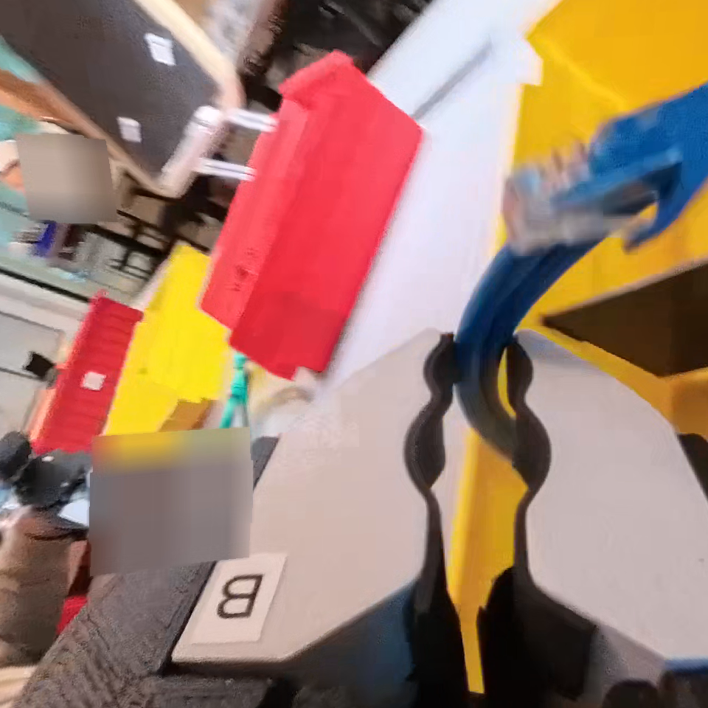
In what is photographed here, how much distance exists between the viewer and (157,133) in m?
0.88

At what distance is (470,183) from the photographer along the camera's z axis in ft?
1.61

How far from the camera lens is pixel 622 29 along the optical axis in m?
0.25

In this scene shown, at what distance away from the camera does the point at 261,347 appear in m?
0.59

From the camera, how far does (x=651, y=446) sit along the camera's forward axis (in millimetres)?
83

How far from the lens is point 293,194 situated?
21.78 inches

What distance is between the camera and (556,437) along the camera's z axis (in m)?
0.09
